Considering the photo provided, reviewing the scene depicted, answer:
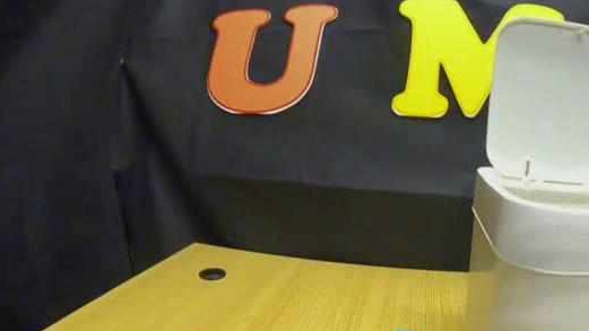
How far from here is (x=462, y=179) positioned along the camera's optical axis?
60.5 centimetres

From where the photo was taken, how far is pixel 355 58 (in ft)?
2.252

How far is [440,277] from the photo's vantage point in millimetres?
580

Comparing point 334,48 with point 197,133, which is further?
point 197,133

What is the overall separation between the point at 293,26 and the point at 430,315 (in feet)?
2.219

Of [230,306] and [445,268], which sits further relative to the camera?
[445,268]

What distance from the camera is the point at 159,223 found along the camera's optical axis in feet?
2.775

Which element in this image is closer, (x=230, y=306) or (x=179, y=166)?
(x=230, y=306)

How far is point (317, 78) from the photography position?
27.93 inches

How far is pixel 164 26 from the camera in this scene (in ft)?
2.652

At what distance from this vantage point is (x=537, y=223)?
15.7 cm

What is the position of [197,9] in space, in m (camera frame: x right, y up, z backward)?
(-0.269, 0.422, -0.792)

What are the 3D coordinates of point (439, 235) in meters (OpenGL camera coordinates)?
(0.262, -0.147, -0.611)

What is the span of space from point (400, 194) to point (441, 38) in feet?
1.175

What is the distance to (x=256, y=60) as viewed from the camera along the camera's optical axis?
75.1 centimetres

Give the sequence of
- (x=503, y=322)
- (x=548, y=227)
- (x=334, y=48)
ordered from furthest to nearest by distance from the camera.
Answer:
(x=334, y=48) → (x=503, y=322) → (x=548, y=227)

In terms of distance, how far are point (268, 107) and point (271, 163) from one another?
0.422 ft

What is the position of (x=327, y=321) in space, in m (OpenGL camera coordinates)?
(0.034, -0.248, -0.469)

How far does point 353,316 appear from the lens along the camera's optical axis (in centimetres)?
47.6

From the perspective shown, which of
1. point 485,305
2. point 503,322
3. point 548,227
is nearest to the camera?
point 548,227

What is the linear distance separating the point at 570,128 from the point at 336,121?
0.453 meters

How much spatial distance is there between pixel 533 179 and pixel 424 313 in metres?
0.291

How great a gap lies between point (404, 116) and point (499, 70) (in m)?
0.349
